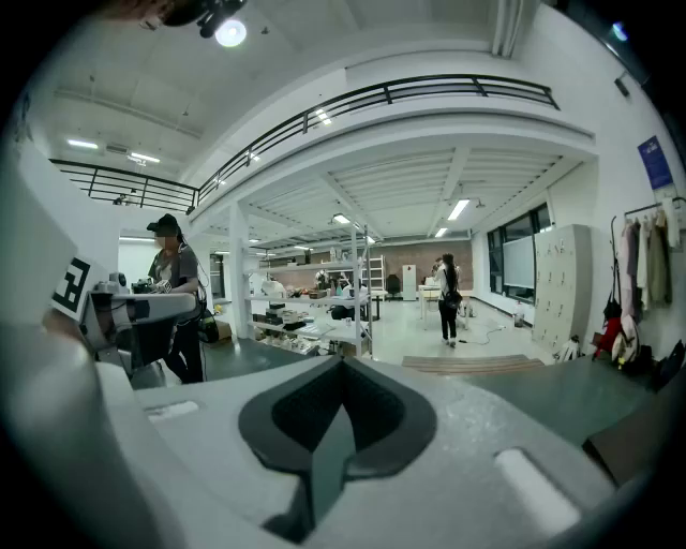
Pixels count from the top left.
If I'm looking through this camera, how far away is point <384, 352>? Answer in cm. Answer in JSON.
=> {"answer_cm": 251}
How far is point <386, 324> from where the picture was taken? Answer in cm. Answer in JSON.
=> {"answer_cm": 389}
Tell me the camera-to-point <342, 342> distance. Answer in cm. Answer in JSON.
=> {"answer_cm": 215}
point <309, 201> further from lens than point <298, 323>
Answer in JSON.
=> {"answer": true}
